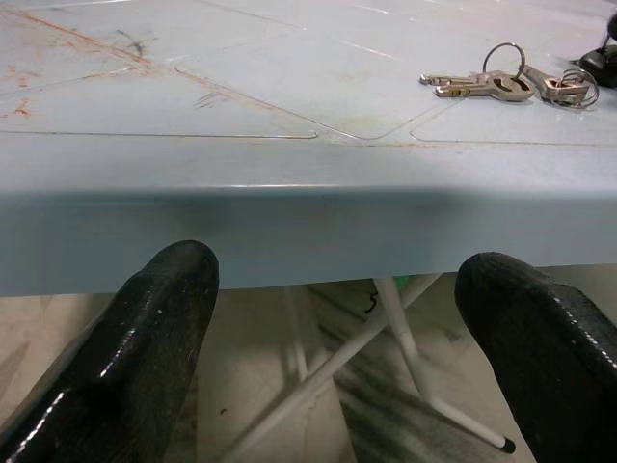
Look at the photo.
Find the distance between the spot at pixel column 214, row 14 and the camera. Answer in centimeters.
25.0 centimeters
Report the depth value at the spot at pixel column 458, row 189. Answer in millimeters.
132 millimeters
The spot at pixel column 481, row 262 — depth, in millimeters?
93 millimeters
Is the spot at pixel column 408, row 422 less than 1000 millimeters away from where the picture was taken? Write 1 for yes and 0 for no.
1
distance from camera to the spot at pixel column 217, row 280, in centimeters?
9.9 centimeters
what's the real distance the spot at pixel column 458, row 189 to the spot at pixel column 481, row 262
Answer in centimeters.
4.5 centimeters
